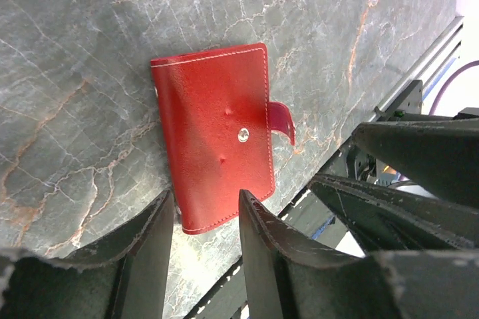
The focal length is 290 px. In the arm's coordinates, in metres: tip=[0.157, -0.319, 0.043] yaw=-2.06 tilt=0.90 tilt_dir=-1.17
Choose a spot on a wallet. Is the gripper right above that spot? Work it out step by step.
Wallet: at (221, 115)
Going straight down, the gripper lands at: (184, 187)
Gap right in the image ≈ 0.022 m
Gap up in the image ≈ 0.039 m
Image right, in the arm's axes = (cos(yaw), sin(yaw)) = (cos(-2.06), sin(-2.06)) = (-0.470, -0.883)
Image up, in the arm's axes = (-sin(yaw), cos(yaw)) = (0.883, -0.470)
Move = gap right · image right + gap up · image up = 0.022 · (-0.470, -0.883) + 0.039 · (0.883, -0.470) = (0.024, -0.038) m
New position = tip + move = (0.157, -0.319) + (0.024, -0.038) = (0.181, -0.357) m
Length of the move = √(0.024² + (-0.038)²) = 0.045 m
Lined up (within 0.02 m)? 0.045 ≥ 0.02, so no
